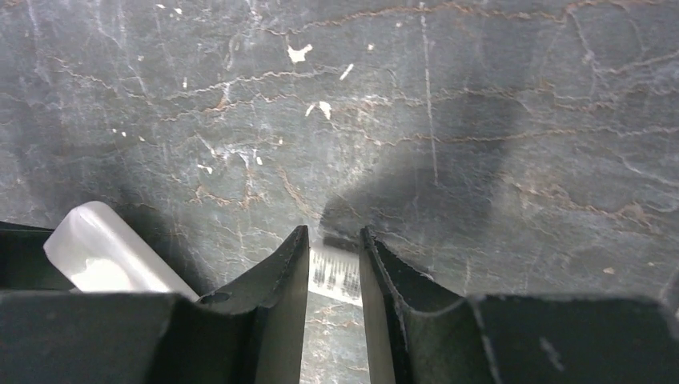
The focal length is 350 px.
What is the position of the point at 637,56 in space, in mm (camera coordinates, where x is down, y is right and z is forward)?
(-42, 91, 104)

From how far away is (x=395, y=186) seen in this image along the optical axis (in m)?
0.143

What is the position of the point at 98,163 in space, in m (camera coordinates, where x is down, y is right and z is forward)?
(-0.018, -0.145, 0.208)

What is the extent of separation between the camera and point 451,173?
134 mm

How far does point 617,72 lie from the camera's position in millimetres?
107

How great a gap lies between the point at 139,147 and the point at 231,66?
78 millimetres

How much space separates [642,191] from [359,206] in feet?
0.325

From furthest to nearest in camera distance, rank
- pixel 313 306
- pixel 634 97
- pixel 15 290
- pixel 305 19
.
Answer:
pixel 15 290
pixel 313 306
pixel 305 19
pixel 634 97

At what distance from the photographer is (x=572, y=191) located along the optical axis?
0.120 m

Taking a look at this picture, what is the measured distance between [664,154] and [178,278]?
22.7 cm

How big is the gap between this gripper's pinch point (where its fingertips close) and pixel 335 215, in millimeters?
11

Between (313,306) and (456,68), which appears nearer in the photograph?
(456,68)

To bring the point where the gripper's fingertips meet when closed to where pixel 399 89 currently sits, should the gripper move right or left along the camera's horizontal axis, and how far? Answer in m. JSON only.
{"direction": "right", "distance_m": 0.025}

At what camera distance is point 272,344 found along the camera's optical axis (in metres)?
0.065

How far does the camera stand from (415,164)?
0.453 feet

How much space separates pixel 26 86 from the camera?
0.214 metres

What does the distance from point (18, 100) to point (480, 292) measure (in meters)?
0.293

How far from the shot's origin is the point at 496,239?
0.441ft

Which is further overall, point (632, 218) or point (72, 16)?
point (72, 16)

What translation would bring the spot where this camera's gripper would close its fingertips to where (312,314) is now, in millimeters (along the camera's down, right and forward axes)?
(46, -11, 29)

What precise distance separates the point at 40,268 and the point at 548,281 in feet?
0.883

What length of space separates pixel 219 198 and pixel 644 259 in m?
0.179

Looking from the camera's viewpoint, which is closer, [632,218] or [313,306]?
[632,218]

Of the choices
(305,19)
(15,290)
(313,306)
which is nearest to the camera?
(305,19)

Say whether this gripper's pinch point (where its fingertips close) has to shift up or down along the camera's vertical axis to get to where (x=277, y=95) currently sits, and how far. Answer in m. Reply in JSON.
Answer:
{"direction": "up", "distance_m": 0.060}

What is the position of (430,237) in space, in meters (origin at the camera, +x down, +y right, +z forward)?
(0.018, 0.038, 0.144)

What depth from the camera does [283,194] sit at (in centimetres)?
16.5
